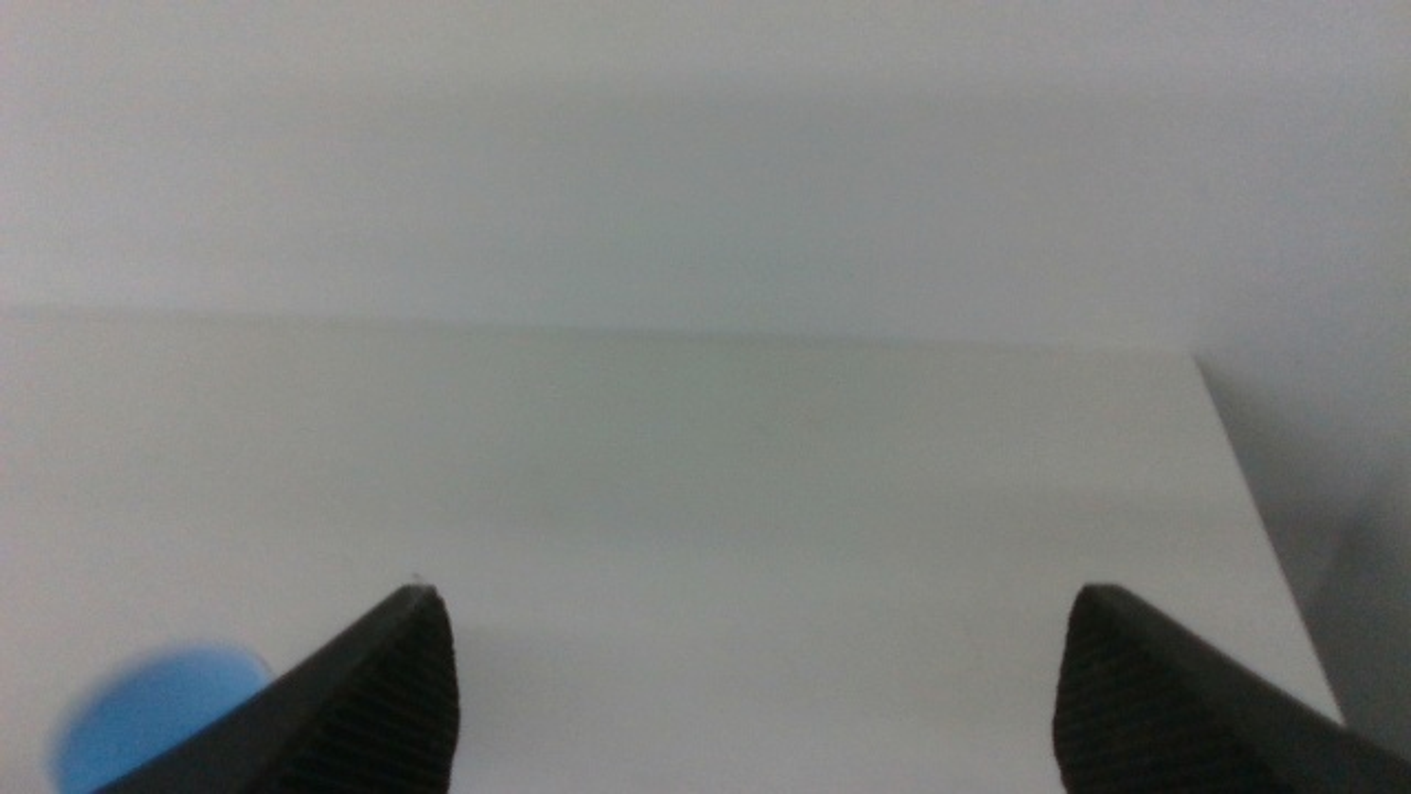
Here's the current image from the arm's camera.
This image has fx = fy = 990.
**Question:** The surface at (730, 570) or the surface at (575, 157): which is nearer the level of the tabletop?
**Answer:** surface at (730, 570)

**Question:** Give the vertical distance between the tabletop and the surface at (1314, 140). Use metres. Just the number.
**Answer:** 0.138

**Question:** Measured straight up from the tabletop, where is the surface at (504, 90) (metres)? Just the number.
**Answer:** 0.169

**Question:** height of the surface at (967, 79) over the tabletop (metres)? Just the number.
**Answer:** 0.173

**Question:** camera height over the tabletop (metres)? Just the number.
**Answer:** 0.364

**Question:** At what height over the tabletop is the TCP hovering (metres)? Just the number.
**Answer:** 0.267

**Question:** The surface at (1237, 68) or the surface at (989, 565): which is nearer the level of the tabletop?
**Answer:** surface at (989, 565)

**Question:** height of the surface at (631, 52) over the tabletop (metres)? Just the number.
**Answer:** 0.190

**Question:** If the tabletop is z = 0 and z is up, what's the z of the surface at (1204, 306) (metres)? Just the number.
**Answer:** 0.034

